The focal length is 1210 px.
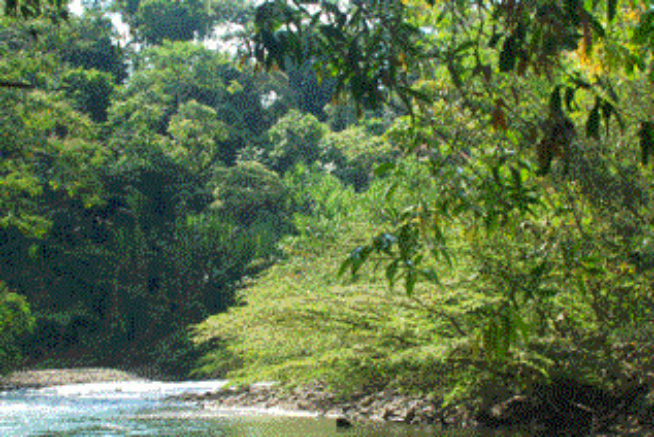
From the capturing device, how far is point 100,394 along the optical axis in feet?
111

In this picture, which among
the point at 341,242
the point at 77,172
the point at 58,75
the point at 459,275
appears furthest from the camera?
the point at 58,75

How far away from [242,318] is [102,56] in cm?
3635

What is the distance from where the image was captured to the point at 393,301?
786 inches

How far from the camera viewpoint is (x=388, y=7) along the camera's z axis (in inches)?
219

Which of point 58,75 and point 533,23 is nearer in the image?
point 533,23

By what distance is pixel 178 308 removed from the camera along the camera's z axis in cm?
5072

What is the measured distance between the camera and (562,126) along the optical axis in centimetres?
446

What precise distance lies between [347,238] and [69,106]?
22.6 m

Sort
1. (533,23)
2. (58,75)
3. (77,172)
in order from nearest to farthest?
(533,23) → (77,172) → (58,75)

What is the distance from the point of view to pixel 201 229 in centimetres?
5011

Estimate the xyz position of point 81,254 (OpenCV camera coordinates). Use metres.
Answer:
(-10.31, 1.54, 51.17)

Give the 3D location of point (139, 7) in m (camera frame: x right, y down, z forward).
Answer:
(-9.47, -10.66, 62.12)

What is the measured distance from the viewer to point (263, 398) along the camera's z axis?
29091mm

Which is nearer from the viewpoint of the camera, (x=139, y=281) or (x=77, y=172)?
(x=77, y=172)

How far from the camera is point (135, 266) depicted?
5152 cm

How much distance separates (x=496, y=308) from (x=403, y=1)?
1.54m

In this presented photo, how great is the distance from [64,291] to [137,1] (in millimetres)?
16885

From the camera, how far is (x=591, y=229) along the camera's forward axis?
17.0 m

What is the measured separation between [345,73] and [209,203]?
47323 millimetres

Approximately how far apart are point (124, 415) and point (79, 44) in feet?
83.5

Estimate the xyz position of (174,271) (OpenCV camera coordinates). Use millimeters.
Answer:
(-6441, 2240, 51225)

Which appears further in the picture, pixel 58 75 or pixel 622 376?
pixel 58 75
